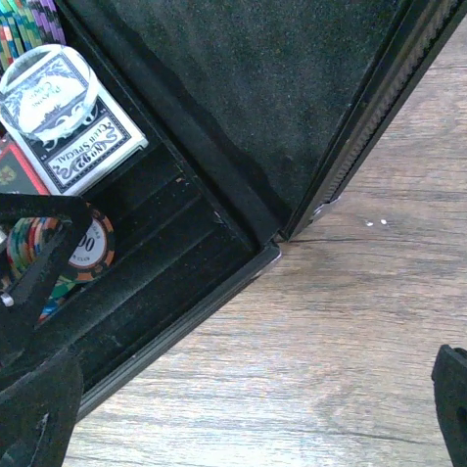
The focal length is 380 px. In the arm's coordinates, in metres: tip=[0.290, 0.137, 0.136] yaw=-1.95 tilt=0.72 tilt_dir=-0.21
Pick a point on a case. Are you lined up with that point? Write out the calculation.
Case: at (261, 102)
Where the gripper would land, going straight down: (286, 354)
Error right in the image: about -0.004 m
Error up in the image: about 0.109 m
Image right, in the arm's axes = (cos(yaw), sin(yaw)) = (cos(-1.95), sin(-1.95)) = (-0.370, -0.929)
Image up, in the arm's axes = (-sin(yaw), cos(yaw)) = (0.929, -0.370)
Move = error right * image right + error up * image up = -0.004 * (-0.370, -0.929) + 0.109 * (0.929, -0.370) = (0.103, -0.037) m
Goal = tip + move = (0.290, 0.137) + (0.103, -0.037) = (0.393, 0.100) m
Distance to move = sqrt(0.103^2 + (-0.037)^2) = 0.109 m
Lined up (within 0.02 m)? 0.109 >= 0.02, so no
